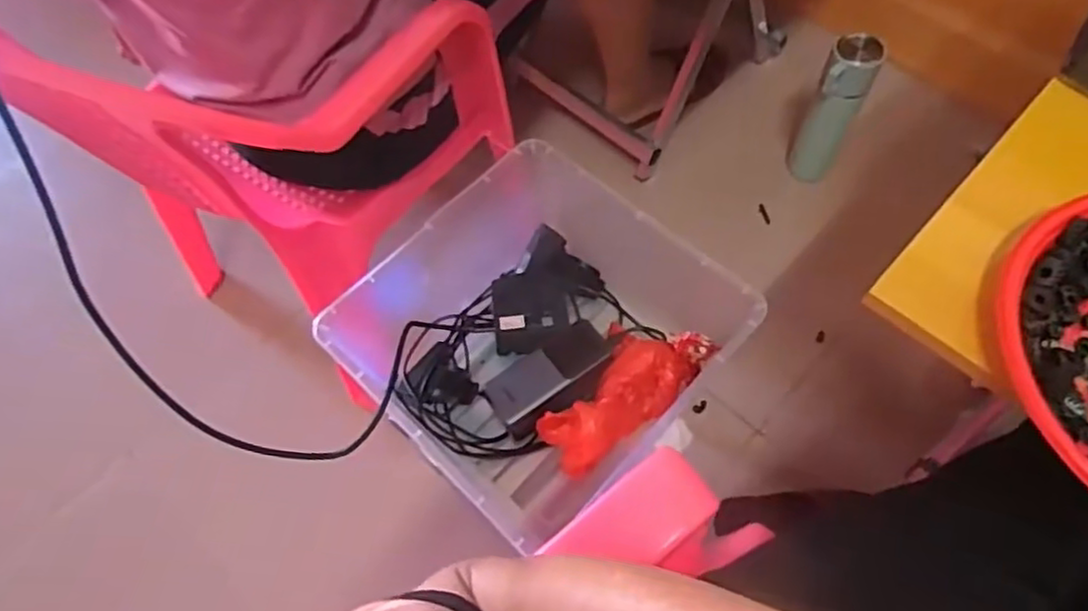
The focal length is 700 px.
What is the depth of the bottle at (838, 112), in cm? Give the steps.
Edge pixels: (867, 33), (800, 180)
Physical size: about 23.9 cm
Apparent size = sqrt((867 - 800)^2 + (180 - 33)^2) = 162 px
Distance from the camera = focal length * physical size / apparent size = 700 * 23.9 / 162 = 103.3 cm
